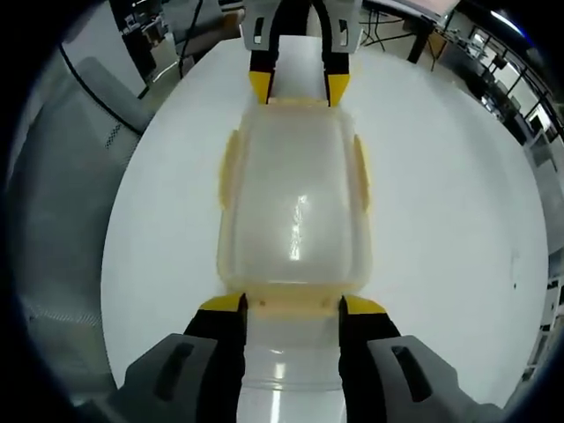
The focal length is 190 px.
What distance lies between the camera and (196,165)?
155 millimetres

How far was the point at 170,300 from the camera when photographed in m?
0.118

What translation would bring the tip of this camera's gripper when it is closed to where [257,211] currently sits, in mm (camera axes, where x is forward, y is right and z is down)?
(9, -35, -58)

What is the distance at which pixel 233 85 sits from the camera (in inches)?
7.66

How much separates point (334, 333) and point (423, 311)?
0.276 ft

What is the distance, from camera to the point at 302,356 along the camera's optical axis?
0.356 feet

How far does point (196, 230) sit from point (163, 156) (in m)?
0.099

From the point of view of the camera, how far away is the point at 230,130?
167 millimetres

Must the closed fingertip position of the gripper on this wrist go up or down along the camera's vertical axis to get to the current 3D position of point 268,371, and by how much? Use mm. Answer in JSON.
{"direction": "down", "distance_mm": 64}

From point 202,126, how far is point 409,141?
23.1cm

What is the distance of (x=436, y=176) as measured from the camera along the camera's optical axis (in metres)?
0.156

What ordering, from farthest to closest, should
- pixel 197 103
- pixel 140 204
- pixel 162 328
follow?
pixel 197 103 > pixel 140 204 > pixel 162 328

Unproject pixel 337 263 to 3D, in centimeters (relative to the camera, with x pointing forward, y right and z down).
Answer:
(12.6, 3.4, 3.4)

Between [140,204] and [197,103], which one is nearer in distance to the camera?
[140,204]

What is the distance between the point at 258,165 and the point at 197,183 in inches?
2.24

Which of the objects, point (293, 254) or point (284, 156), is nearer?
point (293, 254)

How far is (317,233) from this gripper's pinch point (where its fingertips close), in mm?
43

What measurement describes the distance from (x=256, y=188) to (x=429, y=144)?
0.692 ft

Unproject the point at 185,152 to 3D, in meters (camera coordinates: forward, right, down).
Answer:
(0.160, -0.105, -0.062)

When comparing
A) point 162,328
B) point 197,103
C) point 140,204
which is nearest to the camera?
point 162,328

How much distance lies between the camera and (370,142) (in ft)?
0.541

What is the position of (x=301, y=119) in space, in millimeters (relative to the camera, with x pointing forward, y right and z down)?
(165, 12, -92)

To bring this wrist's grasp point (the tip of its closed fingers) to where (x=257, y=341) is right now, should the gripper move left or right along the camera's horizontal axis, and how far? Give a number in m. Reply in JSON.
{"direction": "left", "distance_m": 0.034}

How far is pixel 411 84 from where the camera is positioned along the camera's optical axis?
0.715 feet

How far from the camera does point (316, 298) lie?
0.117 meters

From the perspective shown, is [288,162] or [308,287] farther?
[288,162]

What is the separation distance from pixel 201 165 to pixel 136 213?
8.6cm
